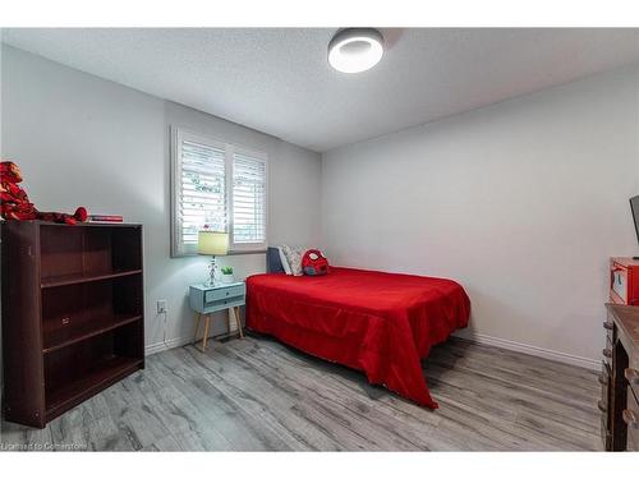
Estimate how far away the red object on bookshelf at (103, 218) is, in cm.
181.9
